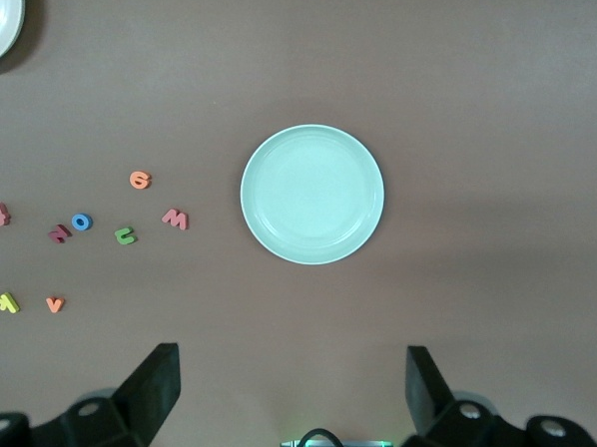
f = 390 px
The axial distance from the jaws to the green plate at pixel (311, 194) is 40.1 centimeters.
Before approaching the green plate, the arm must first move 0.0 centimeters right and 4.3 centimeters up.
